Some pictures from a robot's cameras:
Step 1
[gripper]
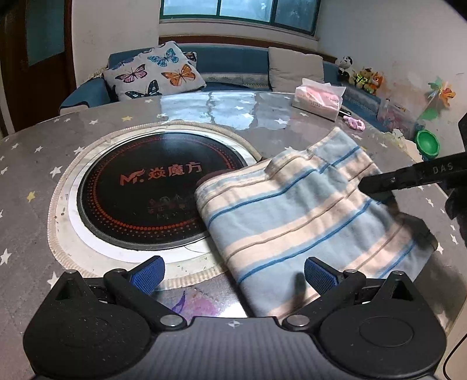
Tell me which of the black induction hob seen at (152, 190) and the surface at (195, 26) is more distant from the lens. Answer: the surface at (195, 26)
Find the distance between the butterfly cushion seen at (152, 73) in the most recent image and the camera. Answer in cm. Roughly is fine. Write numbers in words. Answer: one hundred eighteen centimetres
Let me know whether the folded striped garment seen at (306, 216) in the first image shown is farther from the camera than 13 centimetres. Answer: yep
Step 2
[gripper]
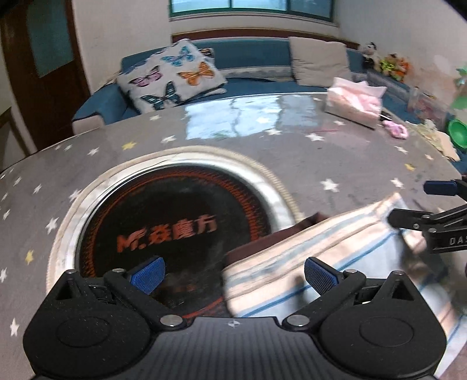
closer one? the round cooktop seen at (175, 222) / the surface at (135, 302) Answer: the surface at (135, 302)
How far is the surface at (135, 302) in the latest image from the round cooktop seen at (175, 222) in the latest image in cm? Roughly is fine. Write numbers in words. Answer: seventeen centimetres
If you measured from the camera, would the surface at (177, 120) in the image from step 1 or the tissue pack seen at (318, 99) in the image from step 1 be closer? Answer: the surface at (177, 120) in the image from step 1
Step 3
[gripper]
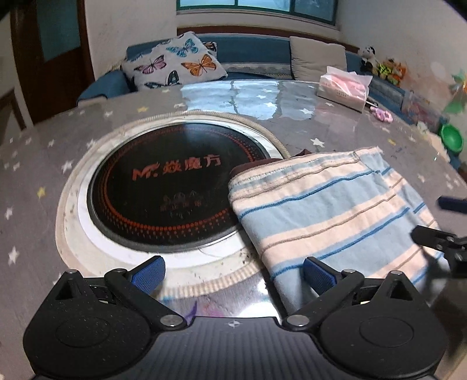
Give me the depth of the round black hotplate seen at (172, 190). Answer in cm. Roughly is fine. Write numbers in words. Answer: twenty-three centimetres
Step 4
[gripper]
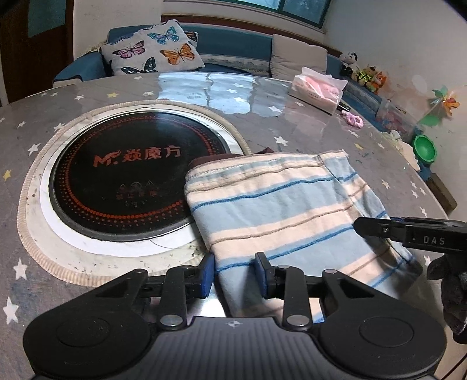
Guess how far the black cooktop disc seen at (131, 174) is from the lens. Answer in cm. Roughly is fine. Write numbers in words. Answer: twenty-two centimetres
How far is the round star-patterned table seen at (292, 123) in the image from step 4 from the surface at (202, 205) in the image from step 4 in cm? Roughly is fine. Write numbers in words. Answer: twenty-seven centimetres
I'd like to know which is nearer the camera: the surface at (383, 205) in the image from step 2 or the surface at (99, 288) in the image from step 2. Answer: the surface at (99, 288) in the image from step 2
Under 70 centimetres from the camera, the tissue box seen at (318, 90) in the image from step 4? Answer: yep
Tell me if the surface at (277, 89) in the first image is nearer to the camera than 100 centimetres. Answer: nope
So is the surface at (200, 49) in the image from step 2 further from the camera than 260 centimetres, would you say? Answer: nope
